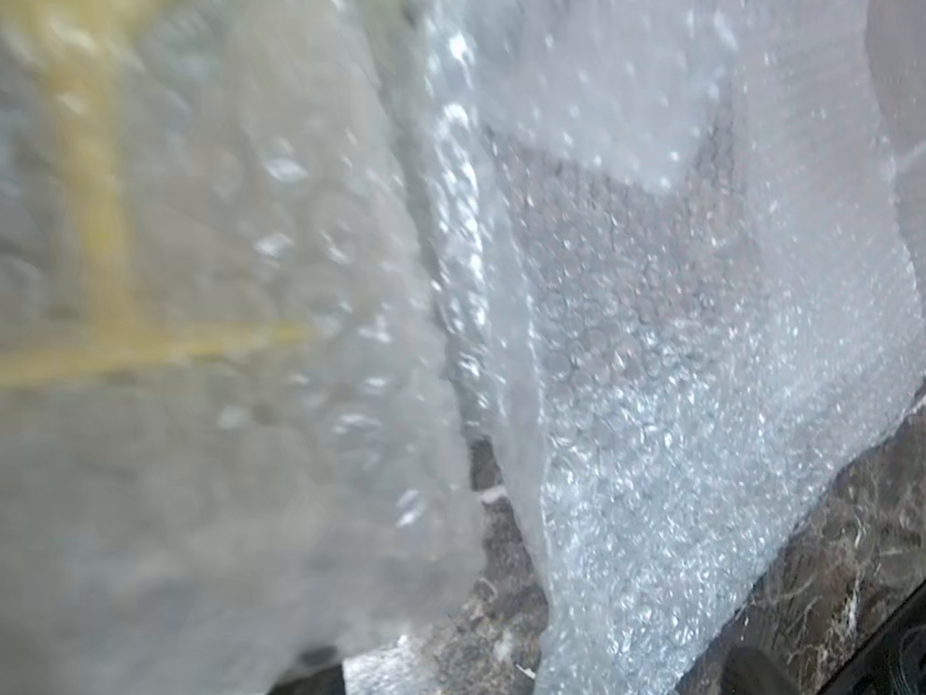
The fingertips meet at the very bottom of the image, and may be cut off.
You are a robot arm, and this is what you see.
if the hand moves 77 millimetres straight ahead, does it still fall short of the bubble wrap sheet @ (696, 327)
yes
left/right distance from the fingertips to the bubble wrap sheet @ (696, 327)
76 millimetres right
